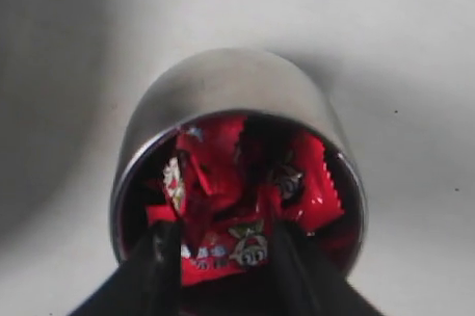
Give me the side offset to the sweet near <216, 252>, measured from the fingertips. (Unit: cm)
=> left: 0.3cm
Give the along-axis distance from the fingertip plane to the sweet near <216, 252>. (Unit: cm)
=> 1.8cm
